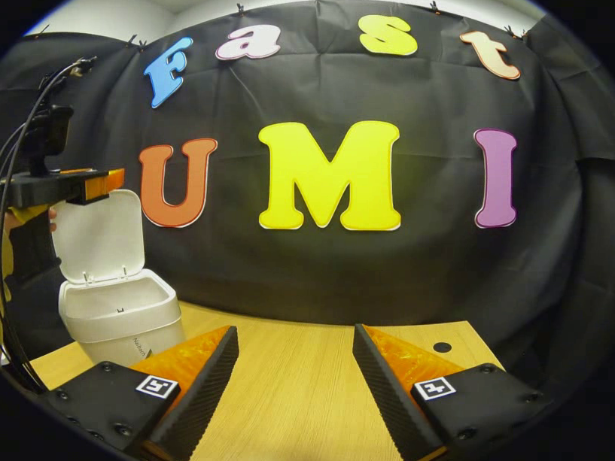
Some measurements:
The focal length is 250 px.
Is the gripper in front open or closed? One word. Open
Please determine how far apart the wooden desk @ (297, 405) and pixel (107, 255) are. 0.511m
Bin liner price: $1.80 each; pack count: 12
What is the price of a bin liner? Each bin liner costs $1.80.
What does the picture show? A gripper's view of a wooden table with a white bin on the left, a second gripper device beside it, and colorful letters on a black cloth backdrop.
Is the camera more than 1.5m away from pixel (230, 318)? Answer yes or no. no
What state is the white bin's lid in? Open, tilted up
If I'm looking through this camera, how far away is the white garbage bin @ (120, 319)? 0.247m
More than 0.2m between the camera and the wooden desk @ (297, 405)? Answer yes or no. yes
